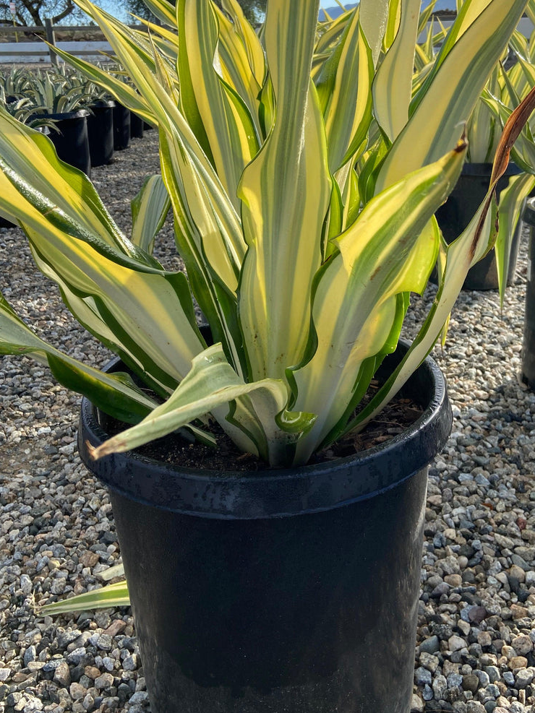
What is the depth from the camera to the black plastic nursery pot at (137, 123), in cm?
627.3
